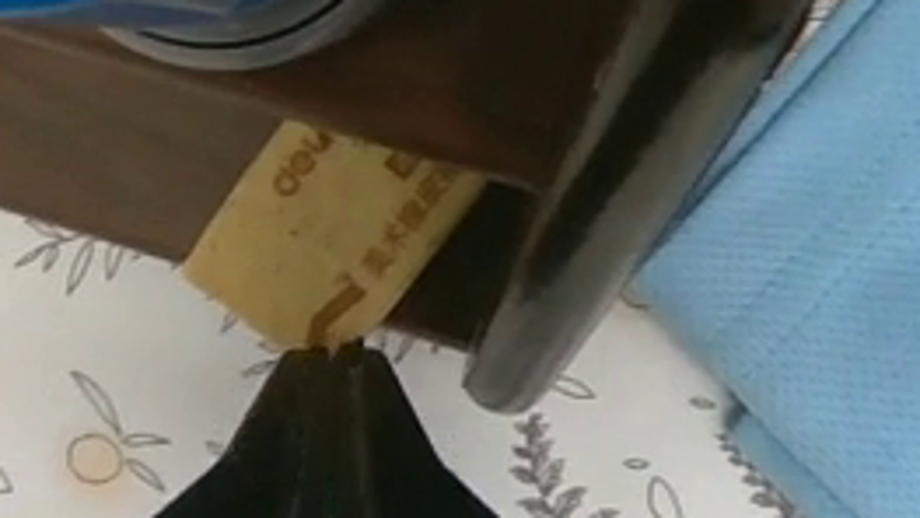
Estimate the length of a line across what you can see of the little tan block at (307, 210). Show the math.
Physical span: about 2.2 cm
Opposite edges: (249, 166), (408, 286)
Span in pixels = sqrt((408 - 249)^2 + (286 - 166)^2) = 199 px
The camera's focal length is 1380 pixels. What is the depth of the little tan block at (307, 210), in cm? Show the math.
Distance from the camera = focal length * physical span / span in pixels = 1380 * 2.2 / 199 = 15.3 cm
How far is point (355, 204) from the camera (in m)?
0.148
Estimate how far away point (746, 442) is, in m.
0.199
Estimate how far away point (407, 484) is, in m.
0.102
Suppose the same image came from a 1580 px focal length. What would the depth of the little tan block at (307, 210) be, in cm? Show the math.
Distance from the camera = focal length * physical span / span in pixels = 1580 * 2.2 / 199 = 17.5 cm
